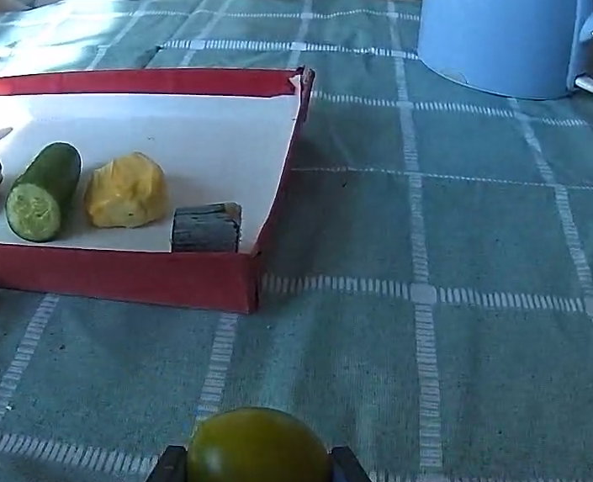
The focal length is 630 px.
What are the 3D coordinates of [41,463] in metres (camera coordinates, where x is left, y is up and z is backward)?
(0.097, -0.084, -0.216)

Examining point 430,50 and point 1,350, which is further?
point 430,50

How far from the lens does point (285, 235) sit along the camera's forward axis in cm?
32.7

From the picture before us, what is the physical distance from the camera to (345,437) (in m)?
0.231

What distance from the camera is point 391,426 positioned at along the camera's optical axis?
0.774ft

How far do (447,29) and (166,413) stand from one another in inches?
15.51

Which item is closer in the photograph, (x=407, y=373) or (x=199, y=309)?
(x=407, y=373)

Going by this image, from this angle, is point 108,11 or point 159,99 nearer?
point 159,99

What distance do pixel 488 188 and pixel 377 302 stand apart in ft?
0.414

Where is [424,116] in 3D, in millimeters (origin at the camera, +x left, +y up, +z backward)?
(-93, 91, -446)

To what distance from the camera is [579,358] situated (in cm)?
26.4

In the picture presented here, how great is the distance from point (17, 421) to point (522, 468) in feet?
0.666

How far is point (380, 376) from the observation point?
25.6 centimetres

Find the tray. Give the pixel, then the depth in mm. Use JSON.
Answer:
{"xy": [129, 285], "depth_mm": 278}

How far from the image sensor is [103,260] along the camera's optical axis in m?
0.268

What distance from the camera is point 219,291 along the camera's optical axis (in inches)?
10.76

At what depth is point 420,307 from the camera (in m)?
0.289

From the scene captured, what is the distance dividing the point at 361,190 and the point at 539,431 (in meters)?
0.177
